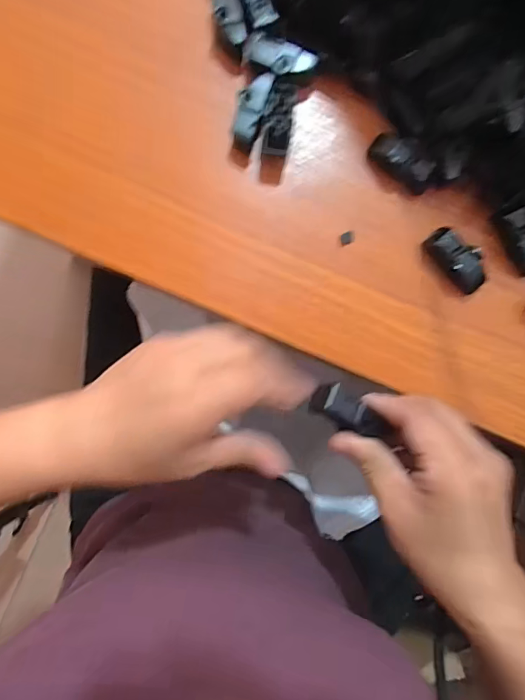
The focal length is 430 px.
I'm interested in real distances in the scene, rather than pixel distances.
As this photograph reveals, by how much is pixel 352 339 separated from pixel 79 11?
287 mm

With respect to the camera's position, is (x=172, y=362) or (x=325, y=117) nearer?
(x=172, y=362)

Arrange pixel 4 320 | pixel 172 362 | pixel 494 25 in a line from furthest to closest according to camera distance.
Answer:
pixel 4 320 → pixel 494 25 → pixel 172 362

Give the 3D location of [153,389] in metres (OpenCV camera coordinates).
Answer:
(-0.052, 0.019, 0.206)

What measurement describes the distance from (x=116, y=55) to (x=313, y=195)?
0.539ft

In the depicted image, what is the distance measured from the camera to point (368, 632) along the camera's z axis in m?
0.246

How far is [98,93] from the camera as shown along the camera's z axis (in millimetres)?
295

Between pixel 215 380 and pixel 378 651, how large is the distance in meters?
0.171

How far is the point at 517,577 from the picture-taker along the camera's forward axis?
0.237 meters

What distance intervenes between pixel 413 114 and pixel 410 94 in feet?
0.039

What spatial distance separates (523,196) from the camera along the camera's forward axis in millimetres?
272

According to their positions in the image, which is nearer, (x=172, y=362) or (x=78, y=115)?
(x=172, y=362)

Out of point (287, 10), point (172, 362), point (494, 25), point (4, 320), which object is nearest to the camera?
point (172, 362)

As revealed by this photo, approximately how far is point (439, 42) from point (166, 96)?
173 millimetres

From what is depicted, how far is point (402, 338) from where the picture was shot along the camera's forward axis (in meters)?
0.281

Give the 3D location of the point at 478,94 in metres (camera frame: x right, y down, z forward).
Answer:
(0.125, -0.148, 0.252)

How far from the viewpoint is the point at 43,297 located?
911mm

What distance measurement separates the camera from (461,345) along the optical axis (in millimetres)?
286

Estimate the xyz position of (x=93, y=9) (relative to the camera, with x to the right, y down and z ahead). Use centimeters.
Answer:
(-11.5, -23.0, 29.3)

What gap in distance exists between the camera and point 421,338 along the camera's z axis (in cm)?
28.1

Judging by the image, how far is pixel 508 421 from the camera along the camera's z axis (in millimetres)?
285

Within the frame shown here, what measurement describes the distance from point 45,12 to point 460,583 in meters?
0.429

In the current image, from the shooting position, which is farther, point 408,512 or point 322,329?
point 322,329
